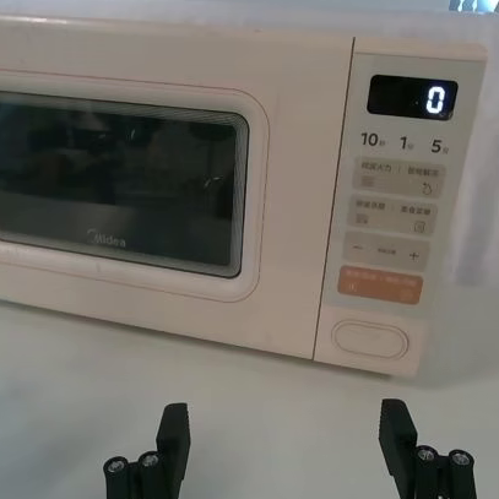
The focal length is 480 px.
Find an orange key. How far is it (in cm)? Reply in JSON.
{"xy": [379, 286], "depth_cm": 34.6}
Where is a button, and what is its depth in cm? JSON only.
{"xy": [369, 339], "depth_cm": 36.3}
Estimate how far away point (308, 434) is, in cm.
32.8
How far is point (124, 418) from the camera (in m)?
0.328
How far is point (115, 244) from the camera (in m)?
0.390
